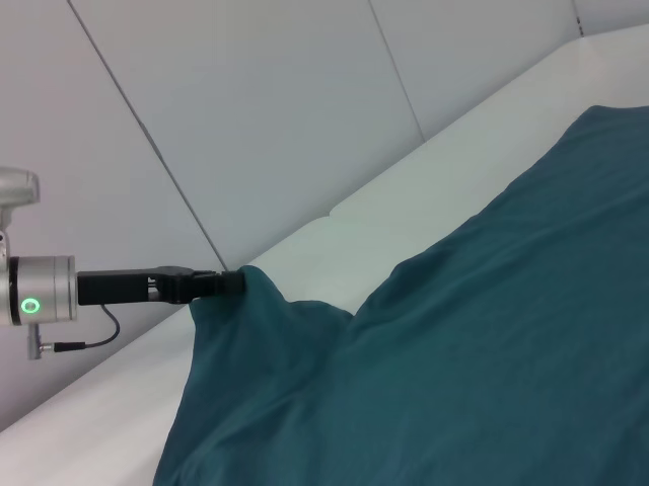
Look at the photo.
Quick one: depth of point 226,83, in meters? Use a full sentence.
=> Along the camera's viewing axis, point 226,83 is 0.796 m out.
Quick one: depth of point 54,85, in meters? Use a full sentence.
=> Along the camera's viewing axis, point 54,85 is 0.698 m out.
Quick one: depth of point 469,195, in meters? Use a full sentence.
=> Along the camera's viewing axis, point 469,195 is 0.701 m out.
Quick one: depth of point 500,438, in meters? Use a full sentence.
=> Along the camera's viewing axis, point 500,438 is 0.364 m out.
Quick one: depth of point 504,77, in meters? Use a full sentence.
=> Along the camera's viewing axis, point 504,77 is 1.033 m out.
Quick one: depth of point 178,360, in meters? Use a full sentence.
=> Along the camera's viewing axis, point 178,360 is 0.663 m out.
